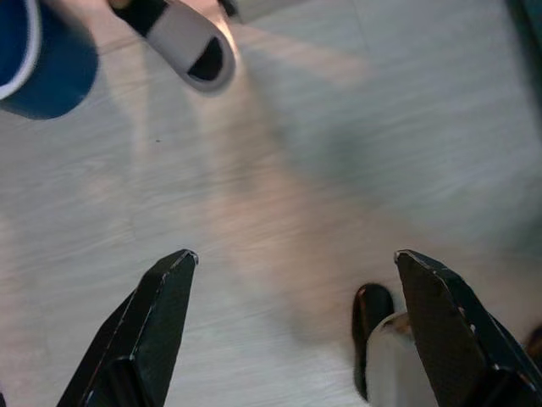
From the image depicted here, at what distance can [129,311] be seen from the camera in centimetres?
7.7

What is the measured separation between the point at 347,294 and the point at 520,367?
564 millimetres

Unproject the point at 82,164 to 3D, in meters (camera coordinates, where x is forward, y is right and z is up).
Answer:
(0.689, -0.376, 0.077)

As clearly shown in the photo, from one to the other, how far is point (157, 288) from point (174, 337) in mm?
17

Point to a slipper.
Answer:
[183,46]

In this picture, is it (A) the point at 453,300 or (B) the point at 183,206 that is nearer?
(A) the point at 453,300

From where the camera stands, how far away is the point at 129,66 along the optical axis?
67.7cm

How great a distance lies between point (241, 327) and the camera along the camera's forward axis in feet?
2.09

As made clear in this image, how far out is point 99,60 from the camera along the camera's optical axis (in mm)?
684

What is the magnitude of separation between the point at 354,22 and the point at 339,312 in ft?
1.70

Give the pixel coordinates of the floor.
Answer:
[279, 169]

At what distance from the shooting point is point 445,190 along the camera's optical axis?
1.913ft

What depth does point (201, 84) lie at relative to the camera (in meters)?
0.64

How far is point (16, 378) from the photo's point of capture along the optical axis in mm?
697

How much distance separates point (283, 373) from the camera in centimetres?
62.2

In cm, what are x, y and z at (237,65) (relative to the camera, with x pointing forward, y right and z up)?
(63.8, -6.1, 25.5)
